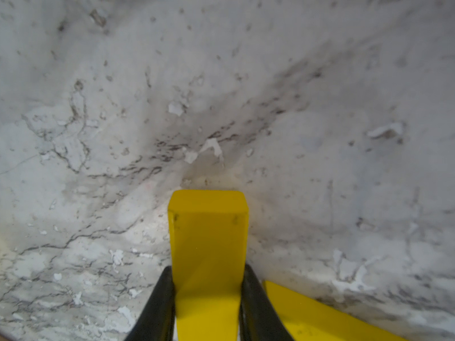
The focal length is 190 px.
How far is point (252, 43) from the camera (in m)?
0.06
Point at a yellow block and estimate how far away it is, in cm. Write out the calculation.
Location: (202, 303)
Opposite edges: (172, 265), (244, 265)
Size in pixels = 244 − 172 = 72 px
Physical size ≈ 2.7 cm
Depth = focal length × physical size ÷ size in pixels = 190 × 2.7 ÷ 72 = 7.1 cm
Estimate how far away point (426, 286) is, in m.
0.09
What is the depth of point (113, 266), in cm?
10.9
